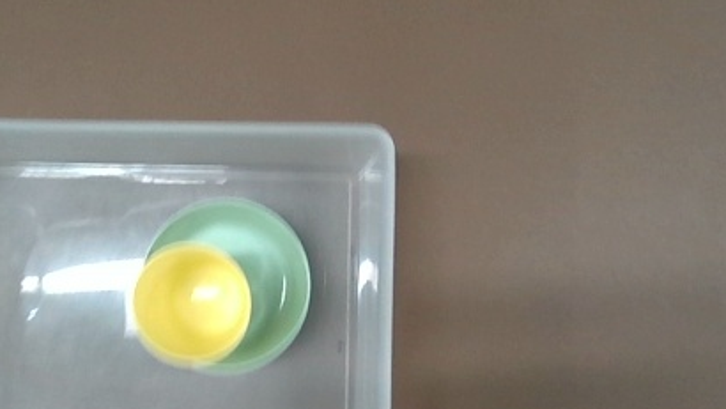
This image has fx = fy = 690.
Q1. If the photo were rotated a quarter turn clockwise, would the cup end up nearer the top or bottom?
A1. Top

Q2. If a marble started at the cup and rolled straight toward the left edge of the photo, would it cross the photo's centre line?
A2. No

